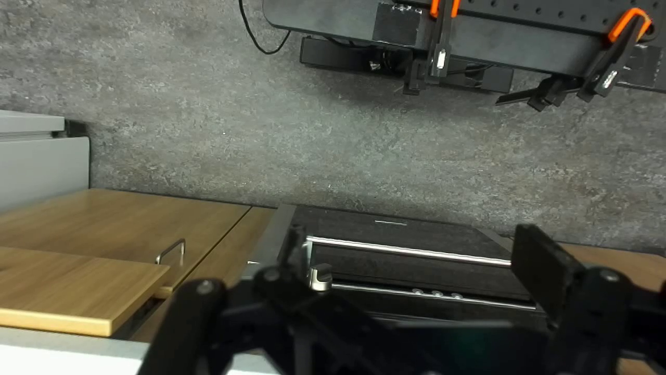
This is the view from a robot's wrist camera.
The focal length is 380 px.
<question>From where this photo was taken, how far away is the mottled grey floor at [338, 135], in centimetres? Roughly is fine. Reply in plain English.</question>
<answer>I'd estimate 114cm.</answer>
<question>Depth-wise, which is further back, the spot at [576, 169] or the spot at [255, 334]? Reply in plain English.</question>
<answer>Looks like the spot at [576, 169].</answer>
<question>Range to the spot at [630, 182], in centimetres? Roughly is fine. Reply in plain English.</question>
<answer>Looks like 116cm.</answer>
